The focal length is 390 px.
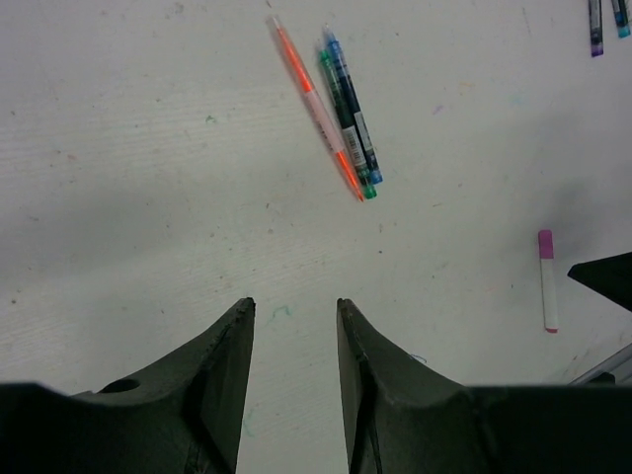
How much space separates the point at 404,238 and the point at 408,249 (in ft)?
0.04

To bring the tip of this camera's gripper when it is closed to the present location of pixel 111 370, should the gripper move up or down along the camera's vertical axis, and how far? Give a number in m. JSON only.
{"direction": "down", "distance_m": 0.061}

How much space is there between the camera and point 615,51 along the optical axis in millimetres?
433

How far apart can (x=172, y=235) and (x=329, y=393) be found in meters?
0.18

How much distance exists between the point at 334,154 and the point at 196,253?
0.13 meters

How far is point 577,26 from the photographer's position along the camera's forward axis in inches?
15.72

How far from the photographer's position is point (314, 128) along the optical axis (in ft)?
0.94

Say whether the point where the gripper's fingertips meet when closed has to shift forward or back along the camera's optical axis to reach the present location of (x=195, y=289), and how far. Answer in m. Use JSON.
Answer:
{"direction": "forward", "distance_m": 0.116}

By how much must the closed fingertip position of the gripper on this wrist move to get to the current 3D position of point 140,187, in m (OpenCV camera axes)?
(-0.106, -0.058, 0.093)

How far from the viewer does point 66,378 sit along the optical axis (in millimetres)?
237

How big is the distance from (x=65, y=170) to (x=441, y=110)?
28.8 cm

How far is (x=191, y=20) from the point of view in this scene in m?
0.24

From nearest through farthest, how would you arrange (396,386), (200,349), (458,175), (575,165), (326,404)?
1. (396,386)
2. (200,349)
3. (326,404)
4. (458,175)
5. (575,165)

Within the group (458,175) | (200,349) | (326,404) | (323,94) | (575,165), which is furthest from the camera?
(575,165)

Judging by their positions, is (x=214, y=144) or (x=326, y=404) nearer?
(x=214, y=144)

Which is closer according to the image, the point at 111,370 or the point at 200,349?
the point at 200,349

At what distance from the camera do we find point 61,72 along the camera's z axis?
0.21m

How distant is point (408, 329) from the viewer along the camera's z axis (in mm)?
354

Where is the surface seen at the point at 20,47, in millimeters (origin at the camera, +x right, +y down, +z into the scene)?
(-163, -104, 206)

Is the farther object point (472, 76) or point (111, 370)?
point (472, 76)

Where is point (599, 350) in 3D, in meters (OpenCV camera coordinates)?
(0.369, 0.146, 0.506)

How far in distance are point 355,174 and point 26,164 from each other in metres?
0.21

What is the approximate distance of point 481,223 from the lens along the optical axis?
1.236 feet

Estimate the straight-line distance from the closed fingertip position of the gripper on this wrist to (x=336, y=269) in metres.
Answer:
0.16

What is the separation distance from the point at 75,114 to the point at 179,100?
5.9cm

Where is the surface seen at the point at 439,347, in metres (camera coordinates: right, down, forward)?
(0.115, 0.105, 0.375)

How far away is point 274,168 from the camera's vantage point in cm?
27.7
